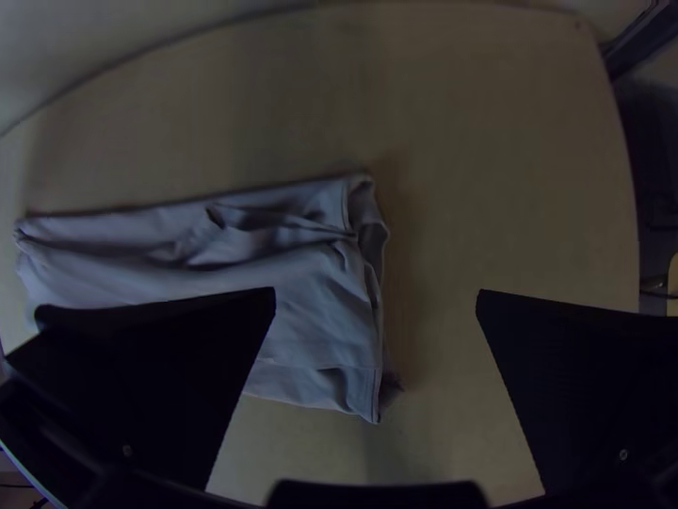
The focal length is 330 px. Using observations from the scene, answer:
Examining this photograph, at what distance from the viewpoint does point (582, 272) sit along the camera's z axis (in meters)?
0.259

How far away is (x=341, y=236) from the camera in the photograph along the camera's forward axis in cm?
25.6

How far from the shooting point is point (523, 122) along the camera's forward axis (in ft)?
0.852

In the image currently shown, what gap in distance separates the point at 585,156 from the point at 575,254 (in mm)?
103

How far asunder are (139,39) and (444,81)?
0.407 meters

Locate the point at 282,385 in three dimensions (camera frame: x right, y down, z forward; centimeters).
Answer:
(-5.9, 13.1, 30.4)

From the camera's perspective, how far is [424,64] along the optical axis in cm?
27.1

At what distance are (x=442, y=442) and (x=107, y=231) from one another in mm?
446

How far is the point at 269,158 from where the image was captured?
29.5 centimetres

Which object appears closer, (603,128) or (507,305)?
(507,305)

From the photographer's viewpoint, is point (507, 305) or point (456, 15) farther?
point (456, 15)

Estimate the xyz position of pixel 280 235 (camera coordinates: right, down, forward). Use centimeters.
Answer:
(-5.0, -1.6, 27.4)

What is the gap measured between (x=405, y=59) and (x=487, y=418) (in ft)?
1.241

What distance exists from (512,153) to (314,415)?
0.326 metres

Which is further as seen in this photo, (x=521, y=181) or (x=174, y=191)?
(x=174, y=191)

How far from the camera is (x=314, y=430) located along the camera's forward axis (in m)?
0.305

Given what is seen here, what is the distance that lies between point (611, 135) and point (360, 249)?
1.000ft

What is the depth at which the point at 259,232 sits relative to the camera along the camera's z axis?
27.2 cm

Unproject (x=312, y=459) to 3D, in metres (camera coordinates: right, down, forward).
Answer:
(-0.036, 0.230, 0.309)

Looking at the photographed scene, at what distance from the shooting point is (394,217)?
11.13 inches

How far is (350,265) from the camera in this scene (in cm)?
25.2
